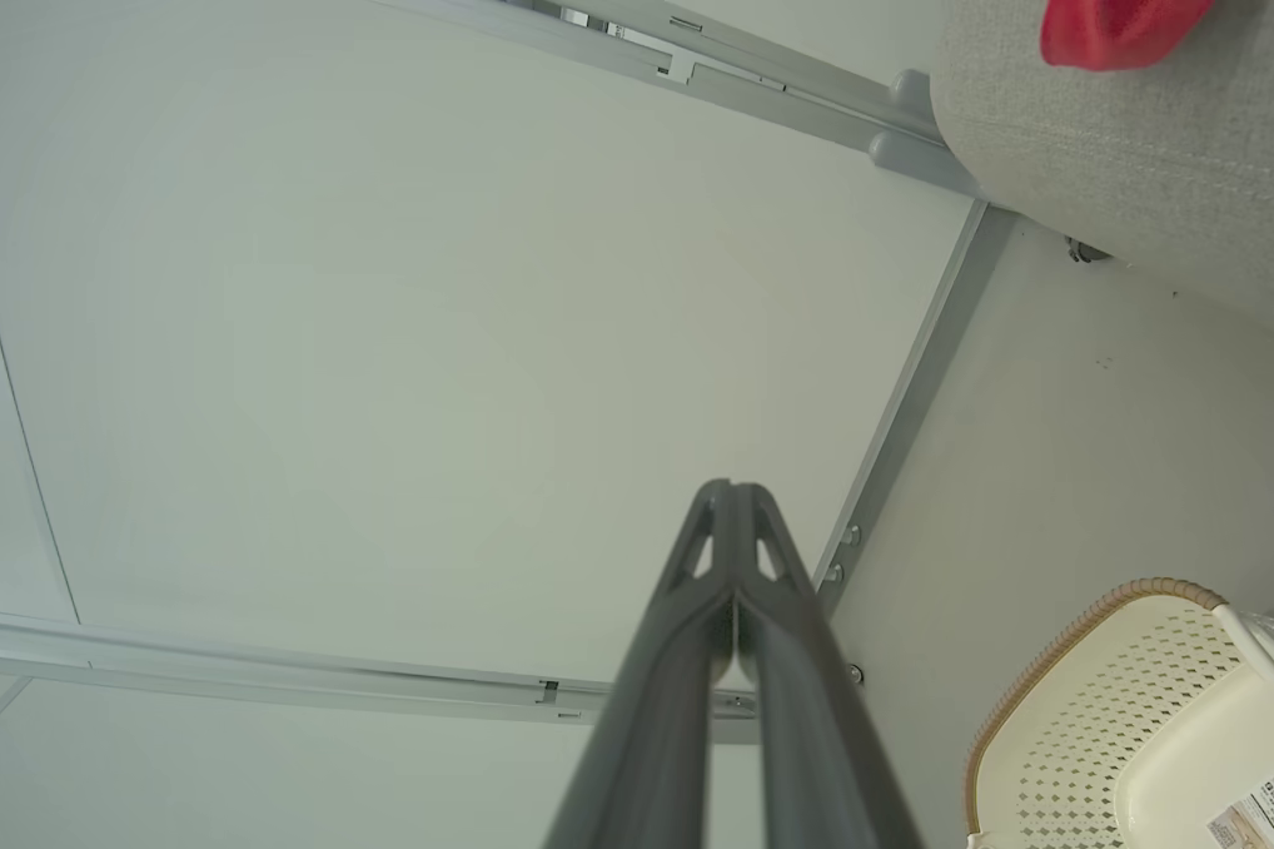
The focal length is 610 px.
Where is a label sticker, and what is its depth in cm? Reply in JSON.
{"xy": [1273, 834], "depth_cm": 40.4}
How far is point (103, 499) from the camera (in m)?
0.84
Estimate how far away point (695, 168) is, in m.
0.73
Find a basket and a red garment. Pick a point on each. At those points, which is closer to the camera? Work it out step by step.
Basket: pixel (1200, 768), depth ≈ 46.1 cm
Red garment: pixel (1106, 35), depth ≈ 18.0 cm
Compare the depths: 18.0 < 46.1
Closer: red garment
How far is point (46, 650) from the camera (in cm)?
87.8
